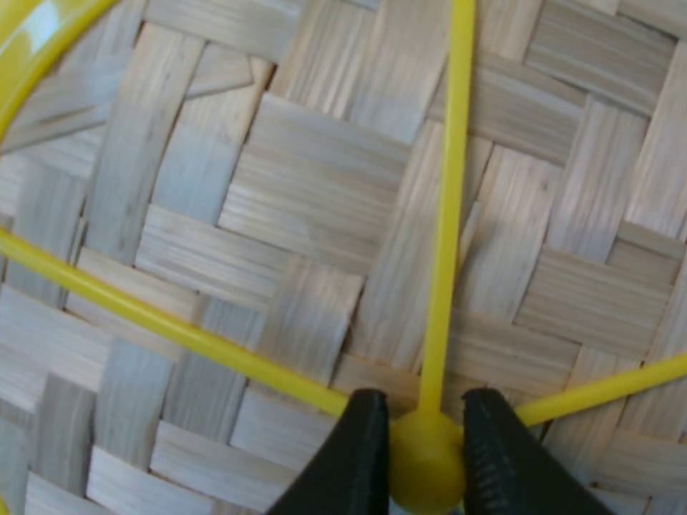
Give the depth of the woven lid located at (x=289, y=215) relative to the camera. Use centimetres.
11.9 cm
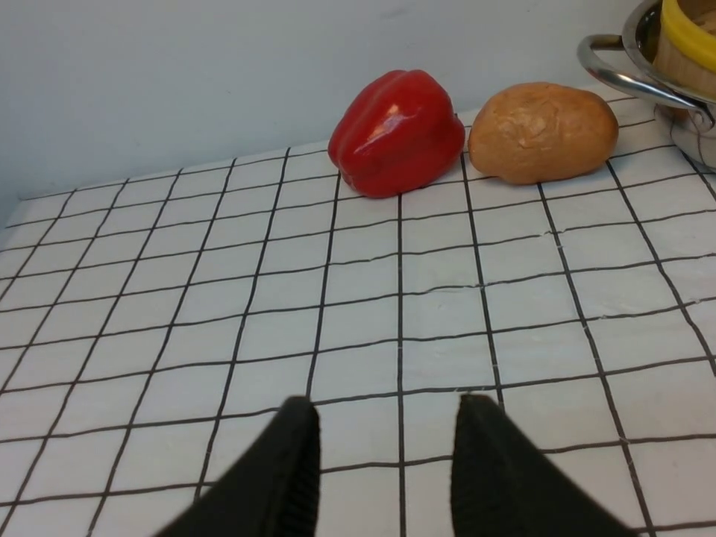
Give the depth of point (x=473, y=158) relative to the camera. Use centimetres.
45.5 cm
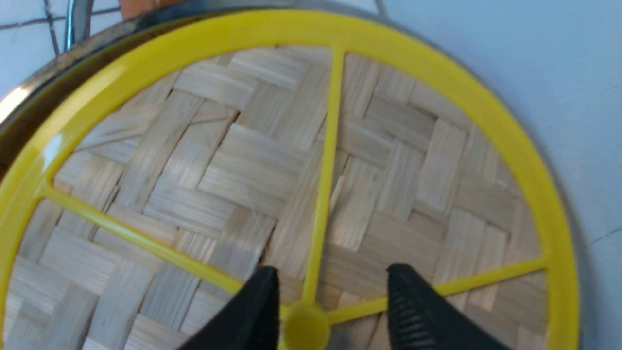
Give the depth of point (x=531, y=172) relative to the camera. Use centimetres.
16.8 cm
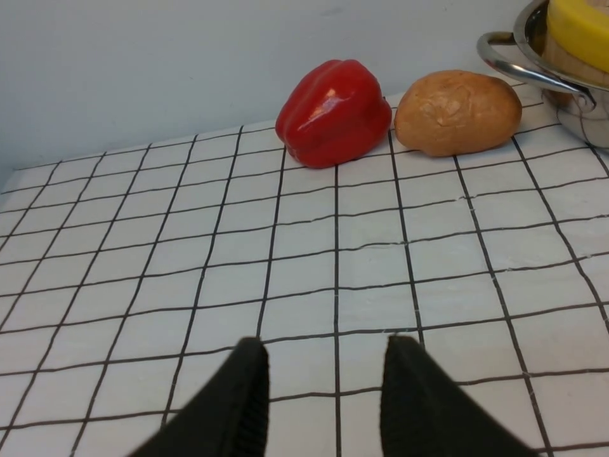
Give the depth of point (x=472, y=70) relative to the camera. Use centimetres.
54.7 cm
